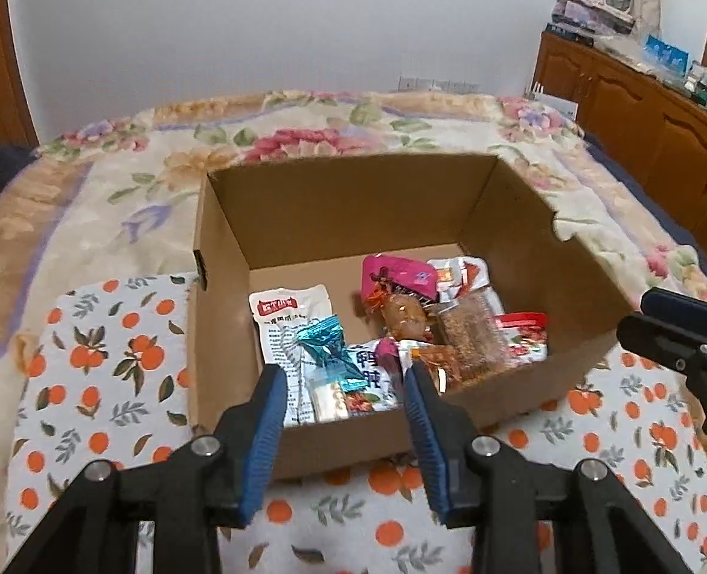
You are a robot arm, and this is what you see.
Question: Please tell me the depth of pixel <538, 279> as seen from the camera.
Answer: Depth: 33.0 centimetres.

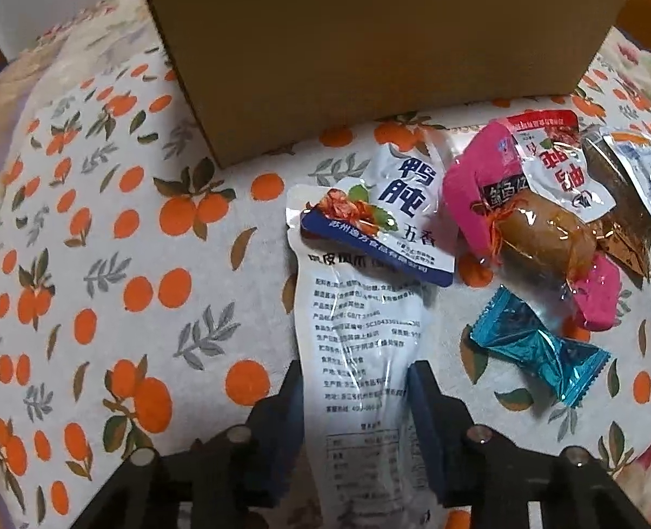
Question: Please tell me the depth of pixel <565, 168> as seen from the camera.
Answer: Depth: 16.5 centimetres.

